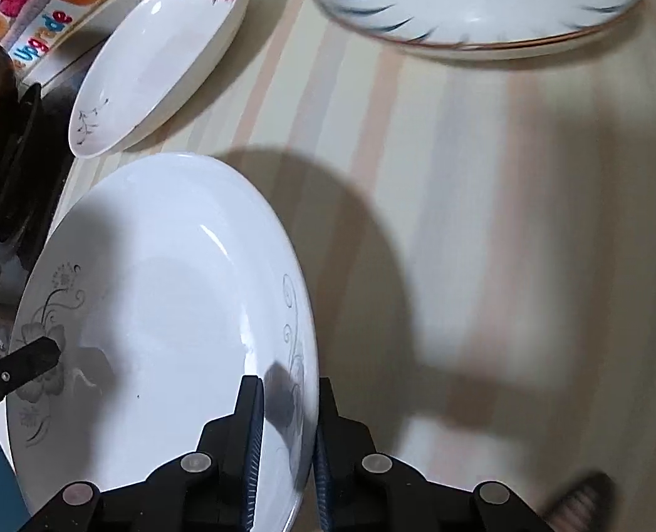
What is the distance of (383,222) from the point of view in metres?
0.148

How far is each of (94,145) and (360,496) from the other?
0.986ft

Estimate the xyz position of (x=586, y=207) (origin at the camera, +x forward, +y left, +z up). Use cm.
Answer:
(11.3, -9.1, 2.2)

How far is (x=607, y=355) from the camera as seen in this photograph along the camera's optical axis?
99mm

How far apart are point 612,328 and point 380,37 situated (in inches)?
5.54

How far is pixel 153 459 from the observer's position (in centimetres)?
14.5

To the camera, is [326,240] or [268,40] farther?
[268,40]

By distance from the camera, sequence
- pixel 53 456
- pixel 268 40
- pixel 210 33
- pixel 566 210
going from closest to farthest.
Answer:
pixel 566 210, pixel 53 456, pixel 268 40, pixel 210 33

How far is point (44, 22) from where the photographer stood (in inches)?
14.48

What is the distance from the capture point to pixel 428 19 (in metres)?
0.158

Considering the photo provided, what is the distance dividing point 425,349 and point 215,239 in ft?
0.302

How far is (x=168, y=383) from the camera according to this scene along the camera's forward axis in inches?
5.86

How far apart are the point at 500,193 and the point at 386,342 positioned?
0.068m

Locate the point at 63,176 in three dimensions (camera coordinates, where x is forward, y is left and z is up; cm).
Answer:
(31.4, 26.1, 9.6)

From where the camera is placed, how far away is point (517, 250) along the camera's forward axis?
0.122 meters

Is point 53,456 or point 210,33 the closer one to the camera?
point 53,456

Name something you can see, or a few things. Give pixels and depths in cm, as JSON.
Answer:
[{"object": "striped wooden counter", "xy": [536, 239], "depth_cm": 11.9}]

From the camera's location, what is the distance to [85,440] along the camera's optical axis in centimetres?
15.8
